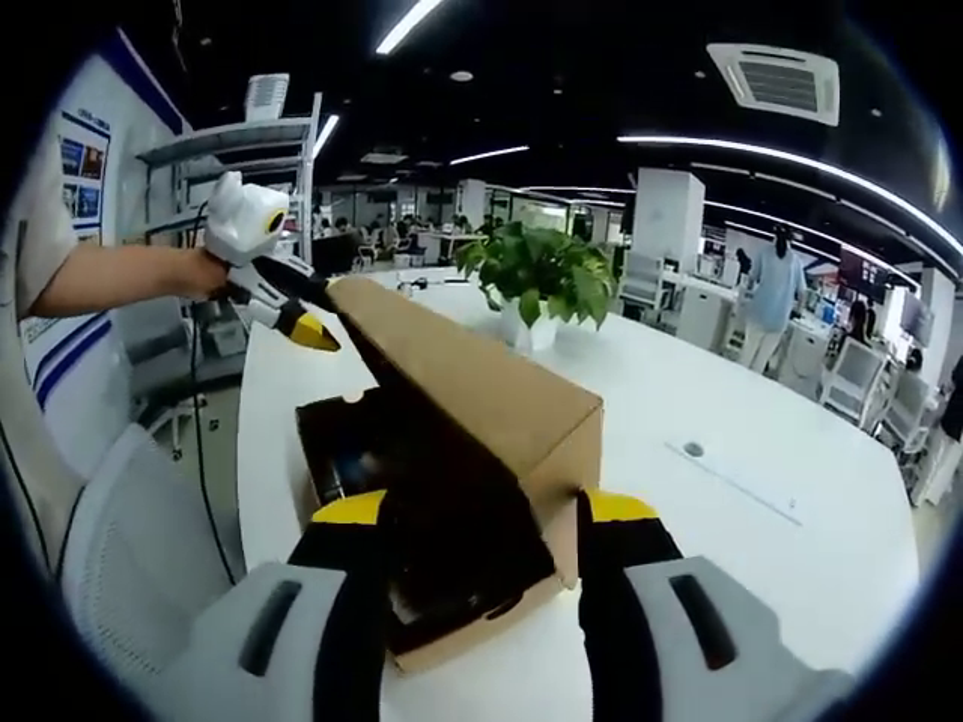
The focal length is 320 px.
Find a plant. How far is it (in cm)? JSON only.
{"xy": [533, 263], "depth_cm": 62.1}
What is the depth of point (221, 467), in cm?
113.7
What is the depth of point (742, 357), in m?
1.99
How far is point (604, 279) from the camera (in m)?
0.68
